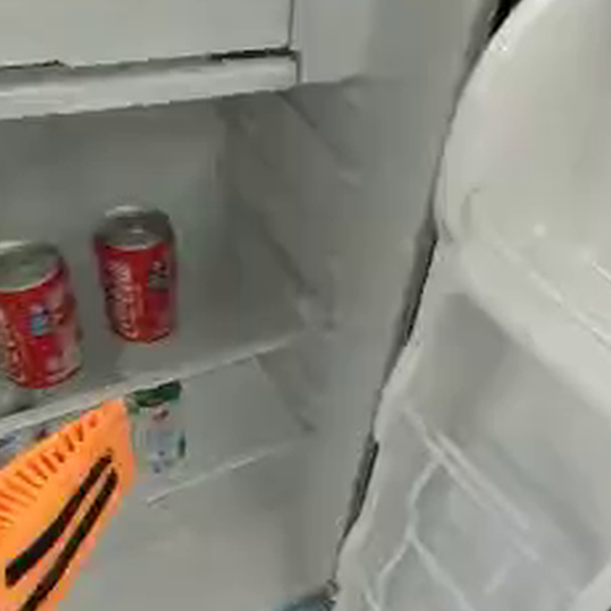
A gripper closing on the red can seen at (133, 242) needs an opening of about 6 centimetres.
